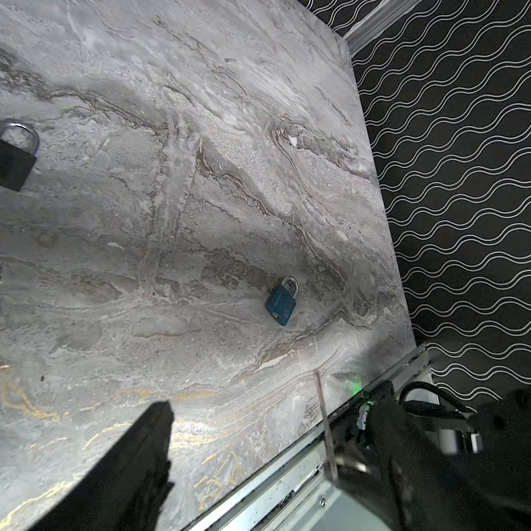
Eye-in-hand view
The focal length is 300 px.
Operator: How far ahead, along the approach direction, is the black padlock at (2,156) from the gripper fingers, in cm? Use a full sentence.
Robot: The remaining forward travel before the fingers are even with the black padlock at (2,156) is 16.6 centimeters.
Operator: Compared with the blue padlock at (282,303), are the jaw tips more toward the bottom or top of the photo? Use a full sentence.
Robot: The jaw tips are closer to the bottom edge than the blue padlock at (282,303).
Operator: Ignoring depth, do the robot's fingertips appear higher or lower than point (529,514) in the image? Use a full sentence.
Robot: In the image, the robot's fingertips appear higher than point (529,514).
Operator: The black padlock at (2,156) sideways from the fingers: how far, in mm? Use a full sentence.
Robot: The left-right offset of the black padlock at (2,156) with respect to the end effector is 199 millimeters left.
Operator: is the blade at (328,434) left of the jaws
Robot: No.
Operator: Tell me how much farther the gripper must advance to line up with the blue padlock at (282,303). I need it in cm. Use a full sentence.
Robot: Projected onto the approach axis, the distance from the fingertips to the blue padlock at (282,303) comes to 25.2 centimeters.
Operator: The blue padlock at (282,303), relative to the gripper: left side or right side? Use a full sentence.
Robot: To reach the blue padlock at (282,303), the hand has to go right.
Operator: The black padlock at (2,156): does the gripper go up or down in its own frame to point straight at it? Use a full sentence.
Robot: To aim directly at the black padlock at (2,156), the end effector must shift, in its own frame, up.
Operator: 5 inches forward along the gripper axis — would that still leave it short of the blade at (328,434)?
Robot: Yes.
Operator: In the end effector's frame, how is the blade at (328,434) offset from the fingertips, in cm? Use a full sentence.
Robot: In the tool frame, the offset from the fingertips to the blade at (328,434) is 7.6 centimeters right, 30.2 centimeters down and 19.1 centimeters forward.
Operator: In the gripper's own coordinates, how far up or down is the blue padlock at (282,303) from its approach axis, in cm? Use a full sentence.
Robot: The up/down offset of the blue padlock at (282,303) from the tool axis, in the tool frame, is 14.4 centimeters down.
